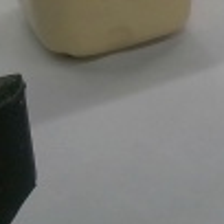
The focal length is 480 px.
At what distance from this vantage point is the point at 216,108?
0.221 metres

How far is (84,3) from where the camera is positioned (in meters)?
0.227

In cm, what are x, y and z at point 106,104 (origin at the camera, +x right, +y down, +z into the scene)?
(-0.2, -0.4, 23.1)

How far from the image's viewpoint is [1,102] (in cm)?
8.8

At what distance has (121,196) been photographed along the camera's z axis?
19.0cm

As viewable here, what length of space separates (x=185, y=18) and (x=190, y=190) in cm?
10.7

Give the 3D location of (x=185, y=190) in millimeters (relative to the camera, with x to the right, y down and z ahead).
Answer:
(29, 31, 188)

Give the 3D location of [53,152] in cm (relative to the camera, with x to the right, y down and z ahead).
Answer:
(-2.3, 1.7, 21.1)

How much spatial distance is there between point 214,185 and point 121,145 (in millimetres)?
44

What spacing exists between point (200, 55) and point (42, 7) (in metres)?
0.084

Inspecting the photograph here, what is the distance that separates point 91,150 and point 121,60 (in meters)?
0.065

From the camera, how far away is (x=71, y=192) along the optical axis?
0.195 m

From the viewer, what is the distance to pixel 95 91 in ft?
0.784

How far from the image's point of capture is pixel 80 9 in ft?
0.751

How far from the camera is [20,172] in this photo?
0.094 metres

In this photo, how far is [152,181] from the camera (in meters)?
0.193
